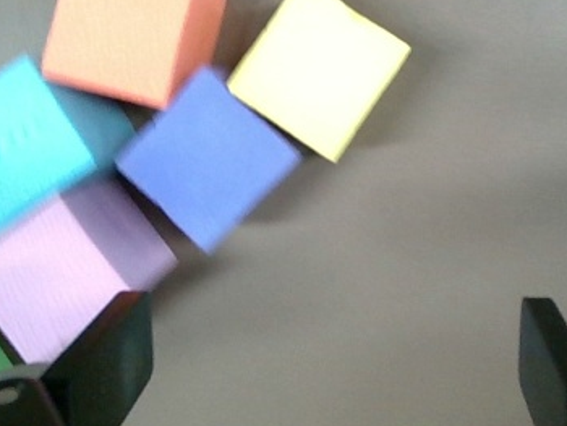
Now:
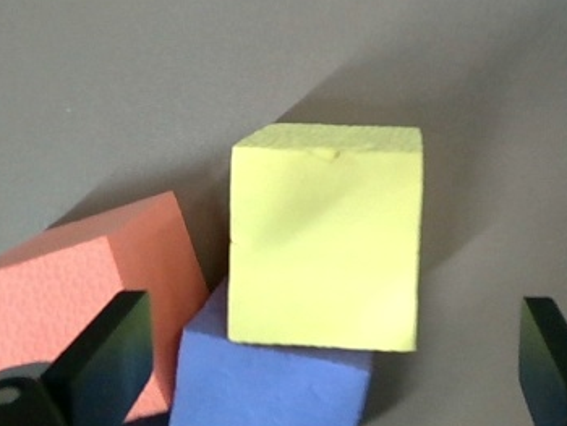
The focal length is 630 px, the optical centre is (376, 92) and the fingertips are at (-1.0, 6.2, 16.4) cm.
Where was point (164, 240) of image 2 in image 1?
[207, 20]
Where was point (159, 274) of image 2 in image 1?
[198, 33]
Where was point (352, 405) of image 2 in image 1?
[274, 170]
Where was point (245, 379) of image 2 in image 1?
[220, 117]
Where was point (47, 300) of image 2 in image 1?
out of view
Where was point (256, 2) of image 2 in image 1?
out of view
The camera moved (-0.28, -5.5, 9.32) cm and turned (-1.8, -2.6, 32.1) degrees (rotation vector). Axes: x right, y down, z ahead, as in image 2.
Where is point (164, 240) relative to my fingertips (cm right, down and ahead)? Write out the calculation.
In image 1: (207, 20)
Lens distortion: small
Without the rotation = (207, 20) rotated by (1.8, 2.6, -32.1) degrees = (218, 94)
Shift in y = 94 − 240 = -146 px
Pixels from centre = 94 − 92 = 2 px
Depth = (focal length × move down − pixels from centre × move ahead) / shift = (630 × (-5.5) − 2 × 9.32) / (-146) = (-3465 − 18.64) / (-146) = -3483.64 / (-146) = 23.9 cm
Right of the camera = (x − centre x) × depth / focal length = (164 − 376) × 23.9 / 630 = -8.0 cm
Down from the camera = (y − centre y) × depth / focal length = (240 − 92) × 23.9 / 630 = 5.6 cm
From the fingertips = (right, down, depth) − fingertips = (-8.0, 5.6, 23.9) − (-1.0, 6.2, 16.4) = (-7.0, -0.6, 7.5) cm
Between the fingers? no
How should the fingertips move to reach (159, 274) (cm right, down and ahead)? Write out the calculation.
In image 1: (198, 33)
Lens distortion: small
Without the rotation = (198, 33) rotated by (1.8, 2.6, -32.1) degrees = (218, 110)
Shift in y = 110 − 274 = -164 px
Pixels from centre = 110 − 92 = 18 px
Depth = (focal length × move down − pixels from centre × move ahead) / shift = (630 × (-5.5) − 18 × 9.32) / (-164) = (-3465 − 167.76) / (-164) = -3632.76 / (-164) = 22.2 cm
Right of the camera = (x − centre x) × depth / focal length = (159 − 376) × 22.2 / 630 = -7.6 cm
Down from the camera = (y − centre y) × depth / focal length = (274 − 92) × 22.2 / 630 = 6.4 cm
From the fingertips = (right, down, depth) − fingertips = (-7.6, 6.4, 22.2) − (-1.0, 6.2, 16.4) = (-6.6, 0.2, 5.8) cm
Between the fingers? no
